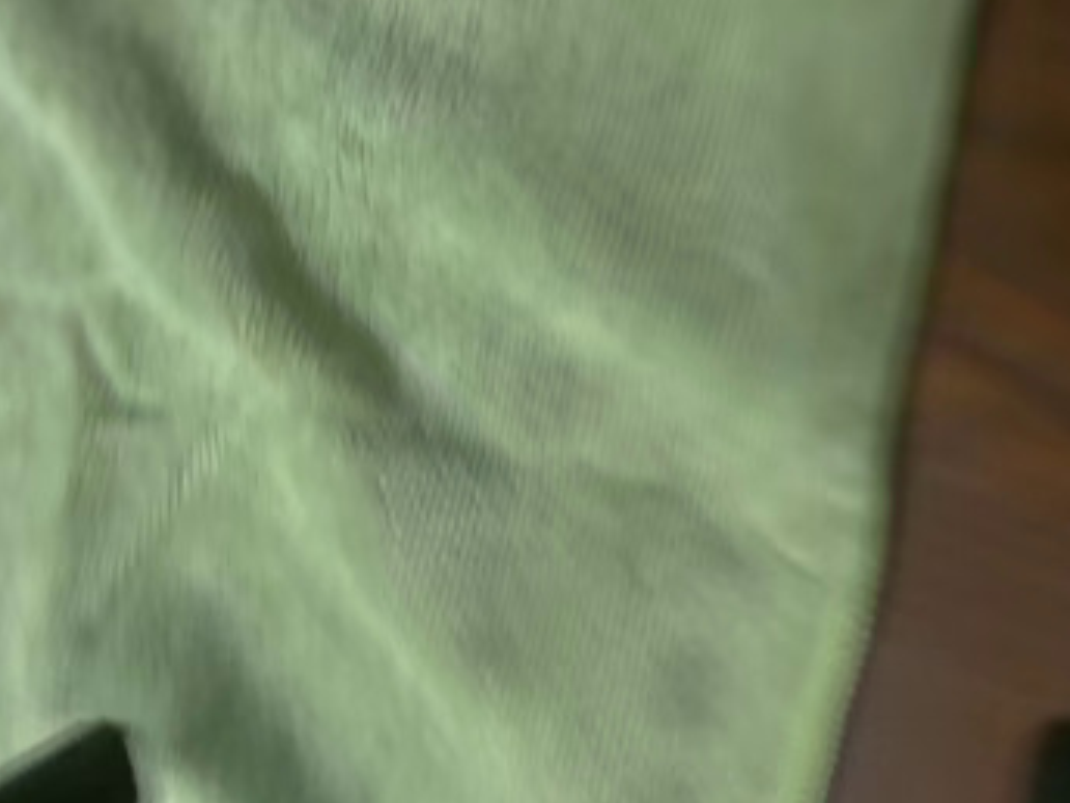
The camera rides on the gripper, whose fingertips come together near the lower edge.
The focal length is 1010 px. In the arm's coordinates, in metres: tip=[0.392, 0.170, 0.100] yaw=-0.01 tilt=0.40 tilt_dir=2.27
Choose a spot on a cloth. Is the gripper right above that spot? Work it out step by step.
Cloth: at (306, 231)
Spot straight below the gripper: (718, 533)
Error right in the image ≈ -0.088 m
Error up in the image ≈ 0.059 m
Image right, in the arm's axes = (cos(yaw), sin(yaw)) = (cos(-0.01), sin(-0.01)) = (1.000, -0.010)
Image up, in the arm's axes = (-sin(yaw), cos(yaw)) = (0.010, 1.000)
Move = error right * image right + error up * image up = -0.088 * (1.000, -0.010) + 0.059 * (0.010, 1.000) = (-0.087, 0.060) m
New position = tip + move = (0.392, 0.170) + (-0.087, 0.060) = (0.305, 0.230) m
Distance to move = sqrt((-0.087)^2 + 0.060^2) = 0.106 m
Lined up (within 0.02 m)? 0.106 >= 0.02, so no
